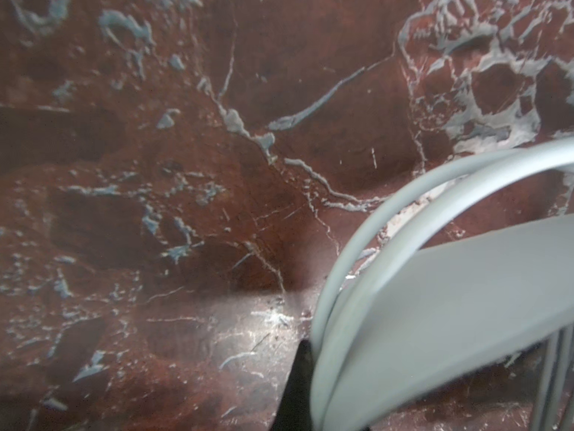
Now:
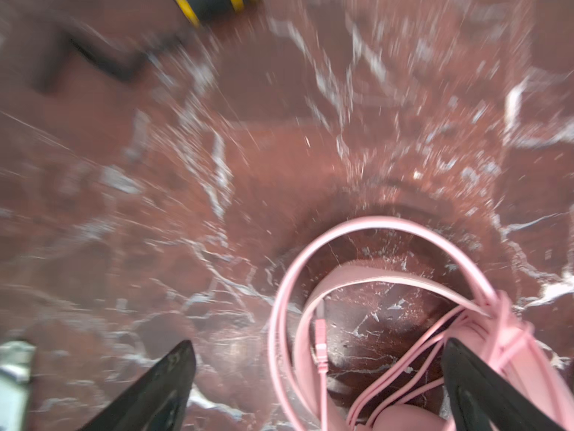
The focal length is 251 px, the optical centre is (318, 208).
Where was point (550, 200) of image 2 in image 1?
[345, 37]
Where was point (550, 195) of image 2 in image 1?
[342, 26]
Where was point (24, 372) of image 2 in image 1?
out of view
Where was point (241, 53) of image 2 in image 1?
out of view
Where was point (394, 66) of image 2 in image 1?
out of view
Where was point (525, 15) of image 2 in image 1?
out of view
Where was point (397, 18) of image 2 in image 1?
out of view
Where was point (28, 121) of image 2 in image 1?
out of view
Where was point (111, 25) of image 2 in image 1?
out of view
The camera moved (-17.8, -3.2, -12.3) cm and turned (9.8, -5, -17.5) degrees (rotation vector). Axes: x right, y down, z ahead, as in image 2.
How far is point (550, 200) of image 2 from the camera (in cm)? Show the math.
In image 1: (345, 37)
Lens distortion: small, but non-square pixels can throw off triangulation
Estimated depth ≈ 23.2 cm
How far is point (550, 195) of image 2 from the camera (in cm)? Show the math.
In image 1: (342, 26)
Lens distortion: small, but non-square pixels can throw off triangulation
Estimated depth ≈ 23.1 cm
